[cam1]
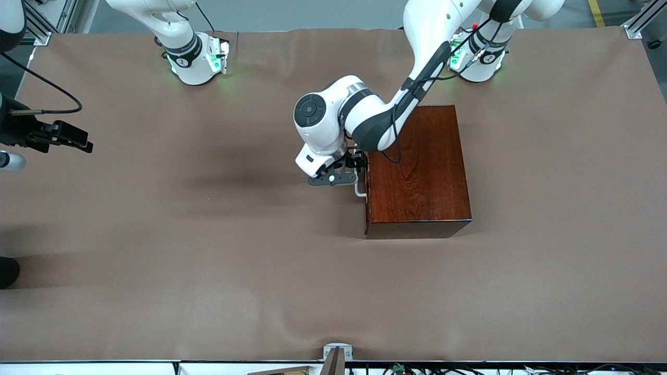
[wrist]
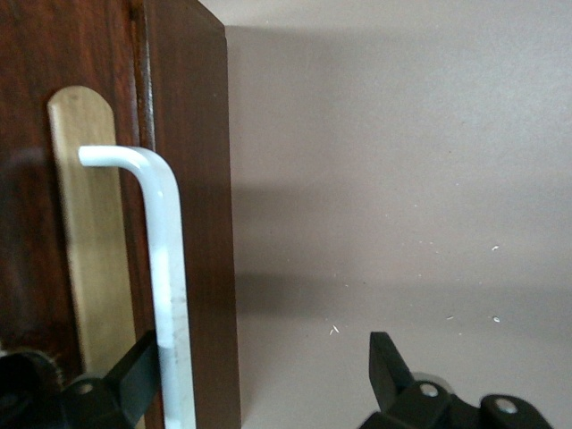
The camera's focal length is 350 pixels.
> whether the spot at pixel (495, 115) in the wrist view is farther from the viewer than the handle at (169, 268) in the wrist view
yep
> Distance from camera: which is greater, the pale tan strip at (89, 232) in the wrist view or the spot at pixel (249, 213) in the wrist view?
the spot at pixel (249, 213) in the wrist view
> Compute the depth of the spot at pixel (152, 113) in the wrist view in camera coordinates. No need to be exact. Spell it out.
one hundred fifty-eight millimetres
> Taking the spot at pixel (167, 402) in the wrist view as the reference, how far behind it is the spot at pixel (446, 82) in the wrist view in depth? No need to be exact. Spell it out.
ninety-eight millimetres
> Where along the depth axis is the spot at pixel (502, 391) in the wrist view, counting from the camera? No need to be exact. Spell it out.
two hundred sixty-two millimetres
